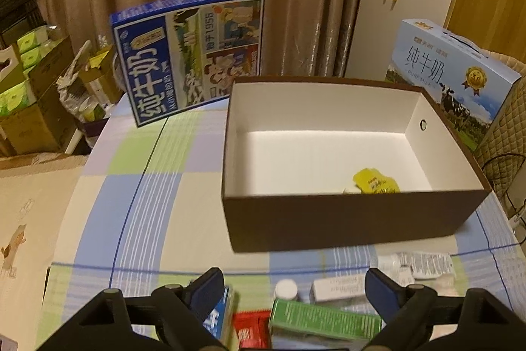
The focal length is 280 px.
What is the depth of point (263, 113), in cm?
47.4
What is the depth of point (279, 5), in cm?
118.4
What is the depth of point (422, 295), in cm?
9.2
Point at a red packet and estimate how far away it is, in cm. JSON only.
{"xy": [250, 329], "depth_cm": 28.6}
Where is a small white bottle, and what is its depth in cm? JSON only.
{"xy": [285, 290], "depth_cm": 29.4}
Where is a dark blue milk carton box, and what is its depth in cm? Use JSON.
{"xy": [188, 51], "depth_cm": 43.2}
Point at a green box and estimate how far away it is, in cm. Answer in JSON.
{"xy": [324, 322], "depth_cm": 26.6}
